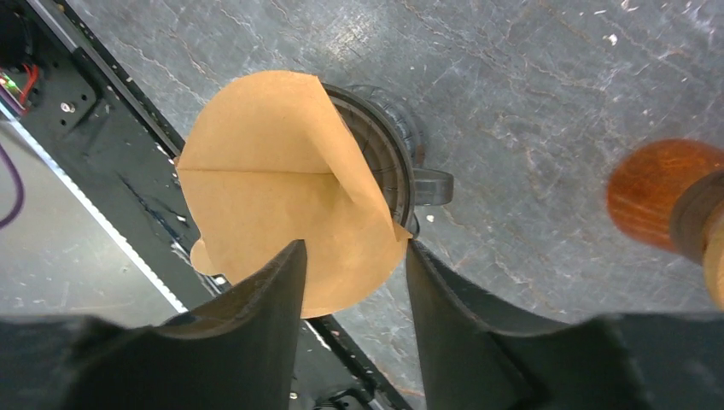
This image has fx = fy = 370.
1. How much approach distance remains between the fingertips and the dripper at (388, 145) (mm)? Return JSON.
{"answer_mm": 46}
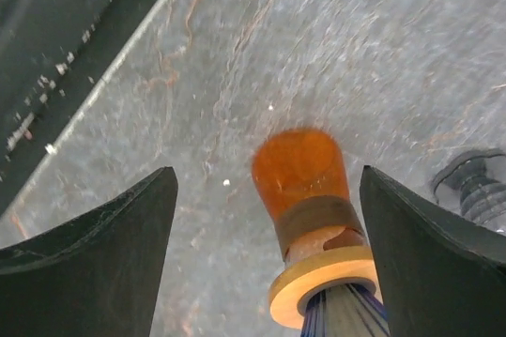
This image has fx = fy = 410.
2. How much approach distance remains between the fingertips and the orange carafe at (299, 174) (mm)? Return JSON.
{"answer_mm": 109}
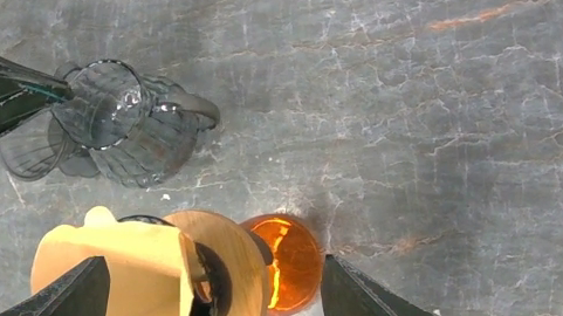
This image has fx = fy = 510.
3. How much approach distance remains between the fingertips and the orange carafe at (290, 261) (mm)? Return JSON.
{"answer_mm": 161}
